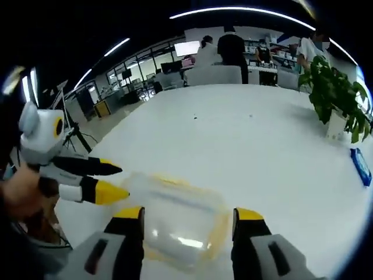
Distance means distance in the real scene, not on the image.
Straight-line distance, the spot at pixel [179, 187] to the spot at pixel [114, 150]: 34.6 cm.
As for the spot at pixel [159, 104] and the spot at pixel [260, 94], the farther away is the spot at pixel [159, 104].
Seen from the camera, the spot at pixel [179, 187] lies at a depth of 25.2 cm.
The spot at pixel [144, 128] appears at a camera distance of 50.8 cm.
